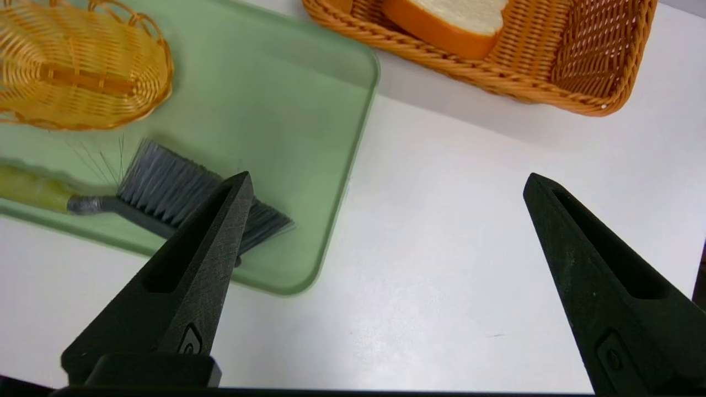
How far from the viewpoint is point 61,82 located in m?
0.331

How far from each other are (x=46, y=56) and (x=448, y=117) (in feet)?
1.283

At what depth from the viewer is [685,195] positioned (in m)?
0.399

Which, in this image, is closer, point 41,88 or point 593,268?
point 593,268

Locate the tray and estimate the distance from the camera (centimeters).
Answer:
[276,99], 36.5 centimeters

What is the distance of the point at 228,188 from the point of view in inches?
4.16

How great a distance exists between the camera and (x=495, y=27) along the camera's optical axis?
0.966ft

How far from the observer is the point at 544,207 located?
0.106 m

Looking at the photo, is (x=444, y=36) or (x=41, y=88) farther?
(x=41, y=88)

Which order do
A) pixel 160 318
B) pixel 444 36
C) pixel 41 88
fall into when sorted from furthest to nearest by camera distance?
pixel 41 88
pixel 444 36
pixel 160 318

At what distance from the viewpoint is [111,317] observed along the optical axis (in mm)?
65

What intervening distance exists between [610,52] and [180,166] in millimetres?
400

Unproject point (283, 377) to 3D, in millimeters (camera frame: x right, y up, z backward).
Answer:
(-71, -174, -349)

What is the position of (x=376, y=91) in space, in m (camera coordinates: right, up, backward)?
(0.022, 0.116, -0.376)

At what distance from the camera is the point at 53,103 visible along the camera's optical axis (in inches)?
12.91

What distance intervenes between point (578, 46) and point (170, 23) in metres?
0.418

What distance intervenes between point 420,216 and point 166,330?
1.063 feet

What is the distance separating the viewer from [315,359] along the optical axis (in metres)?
0.353
